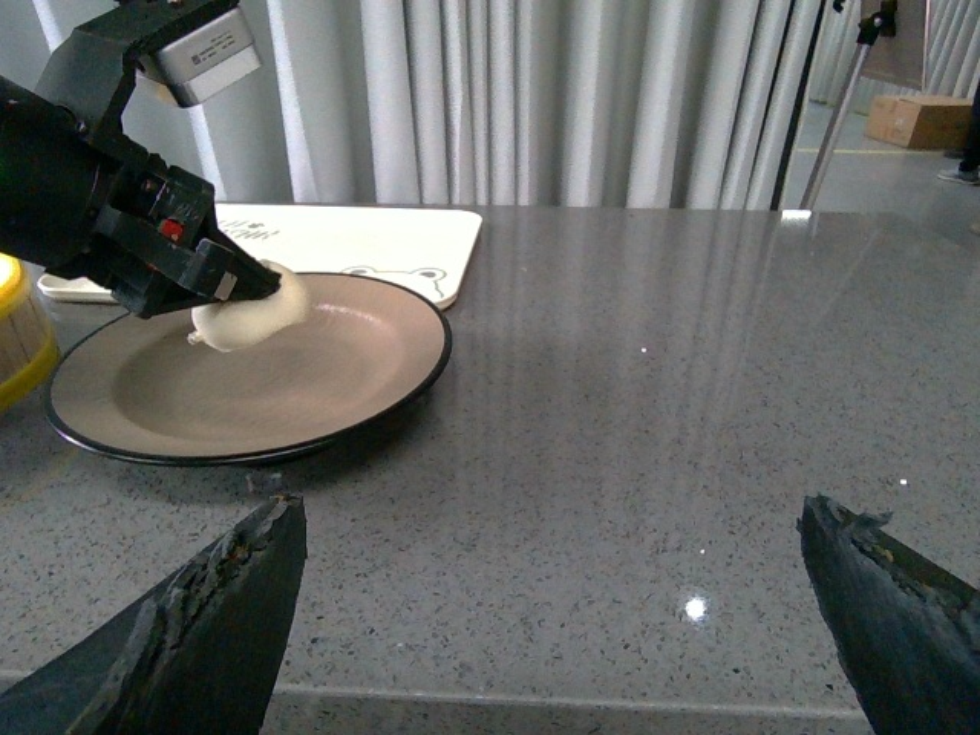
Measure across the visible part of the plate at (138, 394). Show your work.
Actual span ≈ 21.0 cm
Edge pixels: (51, 422), (449, 331)
Span in pixels = √((449 − 51)² + (422 − 331)²) = 408 px
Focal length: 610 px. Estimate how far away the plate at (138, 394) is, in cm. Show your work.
Depth = focal length × actual span / span in pixels = 610 × 21.0 / 408 = 31.4 cm
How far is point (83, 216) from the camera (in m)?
0.250
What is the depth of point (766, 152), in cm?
74.4
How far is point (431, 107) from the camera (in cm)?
71.7
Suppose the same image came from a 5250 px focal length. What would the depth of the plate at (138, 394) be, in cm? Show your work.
Depth = focal length × actual span / span in pixels = 5250 × 21.0 / 408 = 270.2 cm
